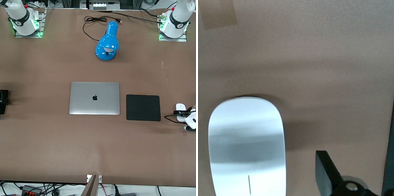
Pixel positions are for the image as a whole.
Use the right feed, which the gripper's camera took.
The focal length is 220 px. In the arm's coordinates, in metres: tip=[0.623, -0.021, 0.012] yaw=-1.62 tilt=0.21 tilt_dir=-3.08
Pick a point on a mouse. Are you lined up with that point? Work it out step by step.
Mouse: at (248, 152)
Going straight down, the gripper lands at: (252, 150)
Gap right in the picture ~ -0.003 m
Gap up in the picture ~ -0.001 m
Picture right, in the arm's axes = (cos(yaw), sin(yaw)) = (cos(-1.62), sin(-1.62)) = (-0.049, -0.999)
Picture up, in the arm's axes = (-sin(yaw), cos(yaw)) = (0.999, -0.049)
Move = gap right * picture right + gap up * picture up = -0.003 * (-0.049, -0.999) + (-0.001) * (0.999, -0.049) = (-0.001, 0.003) m
Goal = tip + move = (0.623, -0.021) + (-0.001, 0.003) = (0.622, -0.018) m
Length of the move = sqrt((-0.001)**2 + 0.003**2) = 0.003 m
Lined up (within 0.02 m)? 0.003 < 0.02, so yes
